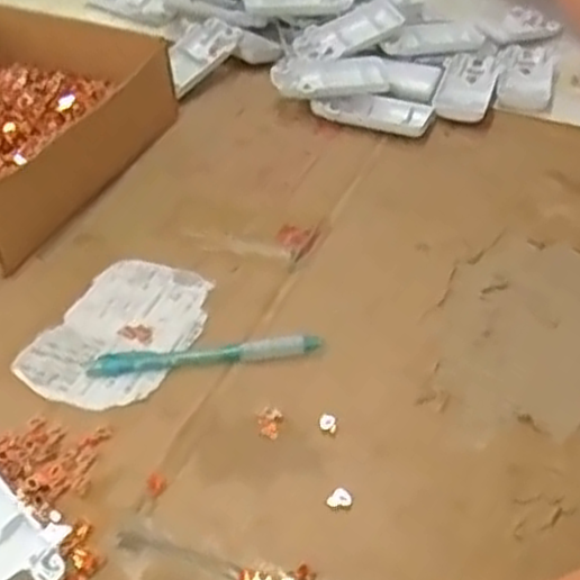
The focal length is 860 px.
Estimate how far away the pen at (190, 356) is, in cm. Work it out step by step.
Opposite edges: (87, 367), (322, 343)
Real size across the view ≈ 13.8 cm
Size in pixels = √((322 − 87)² + (367 − 343)²) = 236 px
Depth = focal length × real size / size in pixels = 860 × 13.8 / 236 = 50.3 cm
